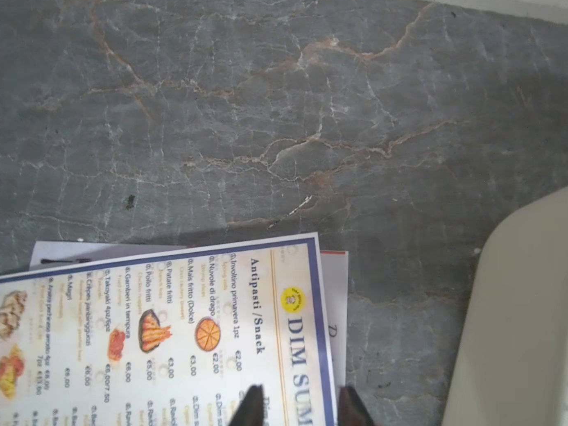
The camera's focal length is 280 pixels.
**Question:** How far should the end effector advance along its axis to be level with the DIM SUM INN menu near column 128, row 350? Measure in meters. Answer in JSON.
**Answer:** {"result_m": 0.055}

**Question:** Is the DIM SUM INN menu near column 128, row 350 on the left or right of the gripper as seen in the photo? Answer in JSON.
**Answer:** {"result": "left"}

